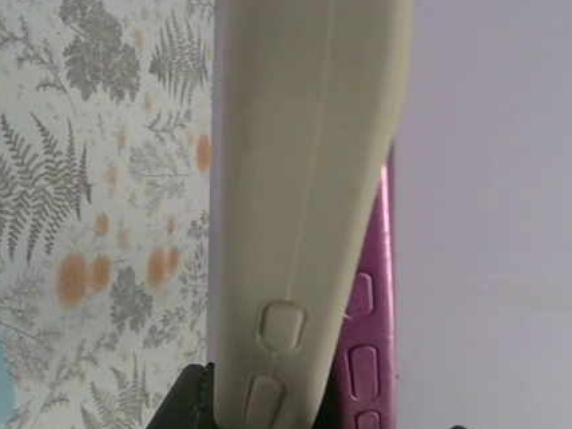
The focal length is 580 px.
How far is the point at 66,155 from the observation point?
0.412 meters

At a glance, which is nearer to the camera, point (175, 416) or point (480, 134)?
point (175, 416)

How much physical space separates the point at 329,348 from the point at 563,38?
2.360 feet

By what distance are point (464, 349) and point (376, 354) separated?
685mm

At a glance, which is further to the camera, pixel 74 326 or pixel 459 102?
pixel 459 102

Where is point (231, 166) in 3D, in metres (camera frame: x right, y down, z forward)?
(-0.006, -0.005, 0.060)

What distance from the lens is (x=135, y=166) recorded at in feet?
1.701

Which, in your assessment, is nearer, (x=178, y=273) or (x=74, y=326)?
(x=74, y=326)

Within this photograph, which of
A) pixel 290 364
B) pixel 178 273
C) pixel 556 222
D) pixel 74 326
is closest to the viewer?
pixel 290 364

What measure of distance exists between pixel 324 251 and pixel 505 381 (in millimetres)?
723

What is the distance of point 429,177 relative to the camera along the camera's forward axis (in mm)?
718

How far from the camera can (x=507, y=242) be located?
704 millimetres

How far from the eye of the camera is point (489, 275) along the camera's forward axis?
2.329ft

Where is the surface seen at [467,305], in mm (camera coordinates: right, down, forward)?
(214, 107, 717)

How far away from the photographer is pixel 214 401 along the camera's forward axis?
72 millimetres

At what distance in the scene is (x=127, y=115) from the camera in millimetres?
499

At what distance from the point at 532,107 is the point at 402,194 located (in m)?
0.177

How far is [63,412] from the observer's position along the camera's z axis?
42.3 centimetres

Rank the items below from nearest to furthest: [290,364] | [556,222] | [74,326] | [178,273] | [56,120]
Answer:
[290,364] < [56,120] < [74,326] < [178,273] < [556,222]

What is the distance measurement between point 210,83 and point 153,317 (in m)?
0.294

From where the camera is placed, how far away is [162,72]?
565 mm

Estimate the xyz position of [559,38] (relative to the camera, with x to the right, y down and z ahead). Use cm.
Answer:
(31.1, -20.3, 68.0)

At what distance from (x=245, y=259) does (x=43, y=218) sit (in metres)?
0.366
